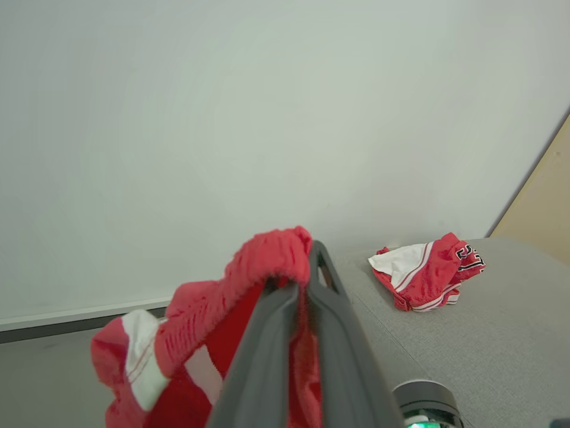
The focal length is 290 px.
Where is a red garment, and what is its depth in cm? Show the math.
Pixel: (423, 271)
Edge pixels: (383, 284), (483, 262)
Apparent size = √((483 − 383)² + (284 − 262)²) = 102 px
Real size ≈ 19.6 cm
Distance = focal length × real size / apparent size = 290 × 19.6 / 102 = 55.7 cm
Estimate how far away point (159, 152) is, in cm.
58.4
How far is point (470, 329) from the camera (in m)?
0.55
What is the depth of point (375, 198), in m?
1.00
